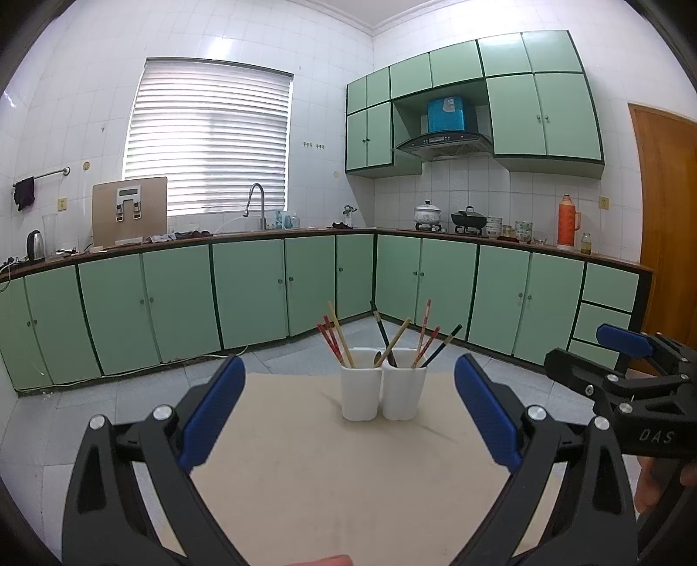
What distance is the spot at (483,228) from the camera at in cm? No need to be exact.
186
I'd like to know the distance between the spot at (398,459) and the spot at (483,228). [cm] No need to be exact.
192
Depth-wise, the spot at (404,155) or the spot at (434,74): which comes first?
spot at (434,74)
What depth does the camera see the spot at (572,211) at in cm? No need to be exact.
117
